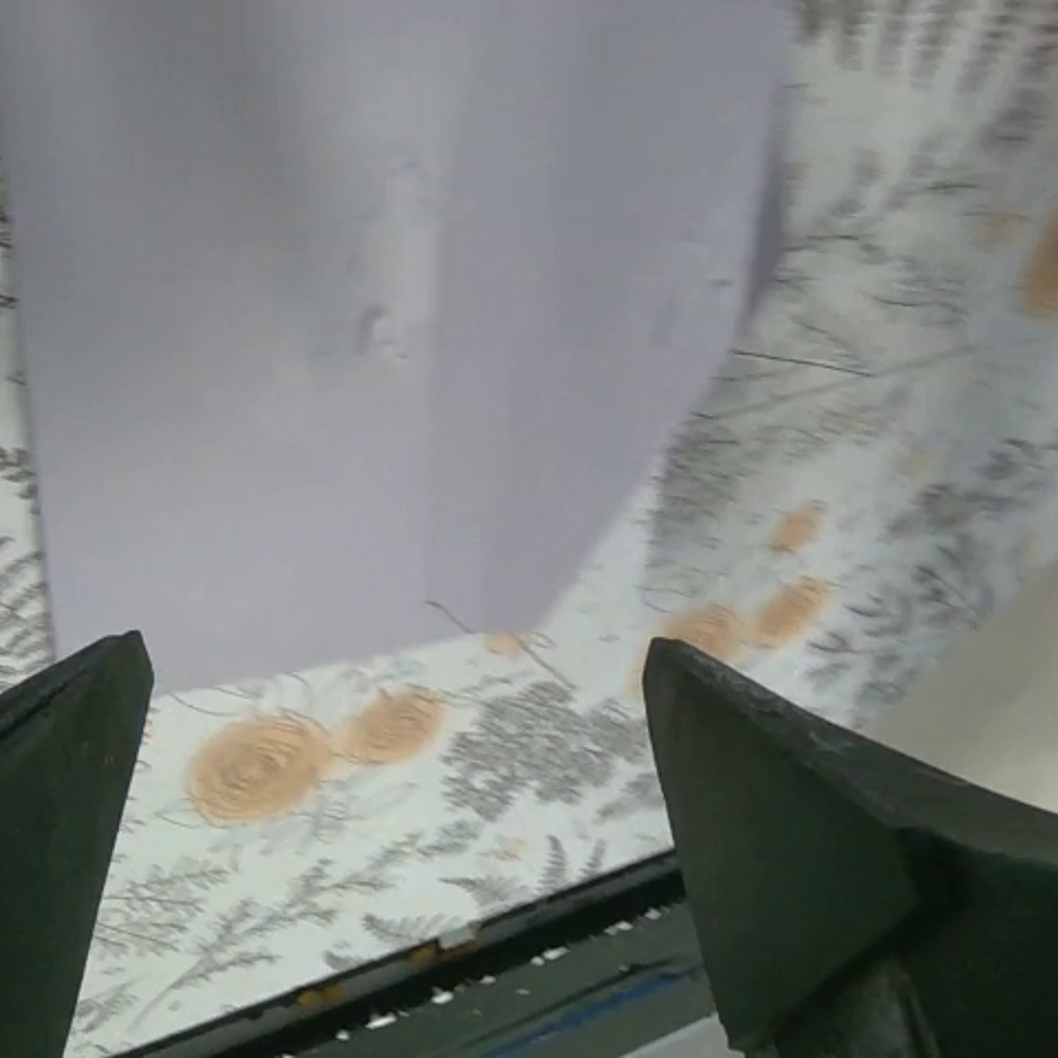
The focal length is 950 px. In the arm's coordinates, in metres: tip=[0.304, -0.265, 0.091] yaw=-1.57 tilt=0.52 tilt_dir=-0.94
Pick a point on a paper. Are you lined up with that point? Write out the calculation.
Paper: at (389, 214)
Going straight down, the gripper lands at: (245, 451)
Error right in the picture ~ 0.033 m
Error up in the picture ~ 0.048 m
Picture right, in the arm's axes = (cos(yaw), sin(yaw)) = (cos(-1.57), sin(-1.57)) = (0.001, -1.000)
Picture up, in the arm's axes = (-sin(yaw), cos(yaw)) = (1.000, 0.001)
Move = error right * picture right + error up * picture up = 0.033 * (0.001, -1.000) + 0.048 * (1.000, 0.001) = (0.048, -0.033) m
New position = tip + move = (0.304, -0.265) + (0.048, -0.033) = (0.352, -0.298) m
Length of the move = sqrt(0.048**2 + (-0.033)**2) = 0.058 m
Lined up (within 0.02 m)? 0.058 >= 0.02, so no
